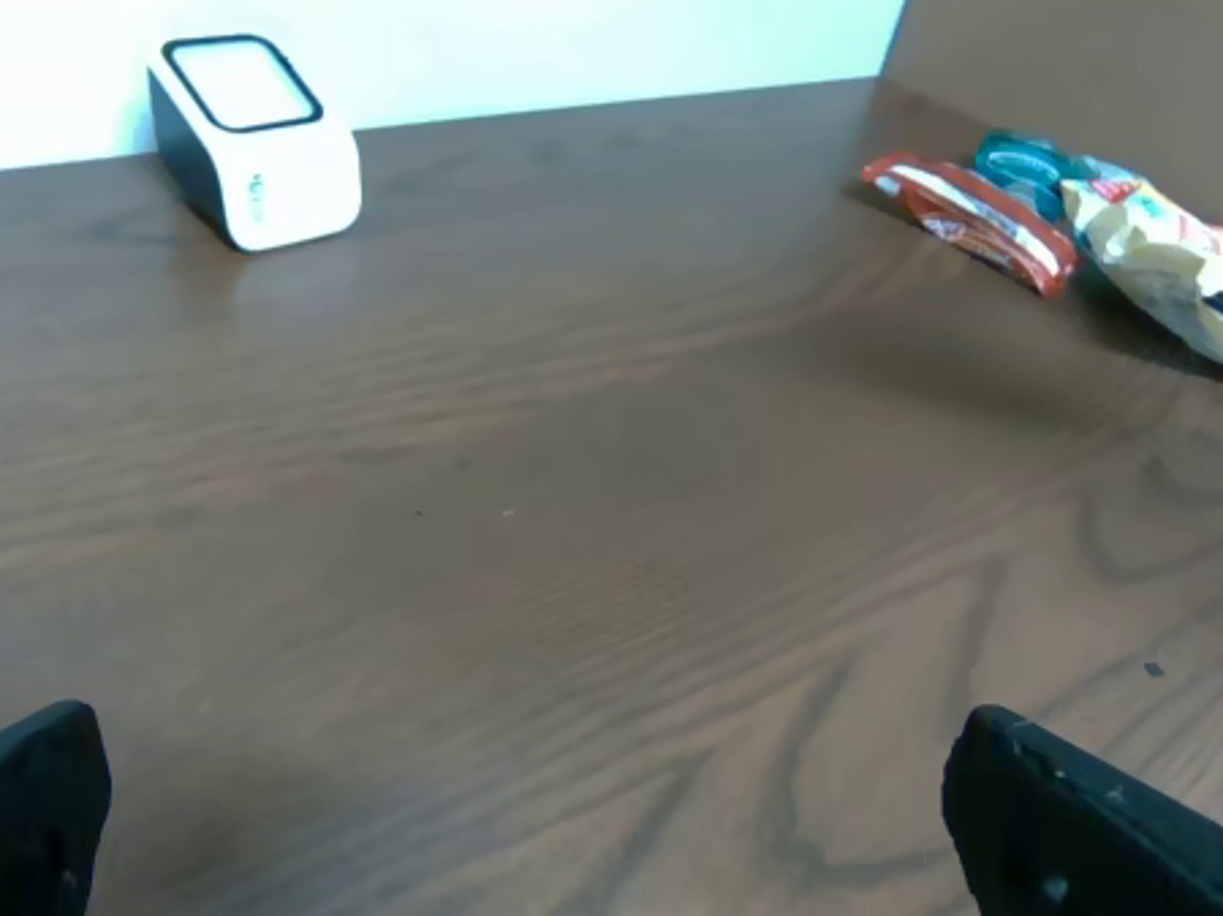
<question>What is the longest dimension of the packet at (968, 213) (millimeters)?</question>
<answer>158 millimeters.</answer>
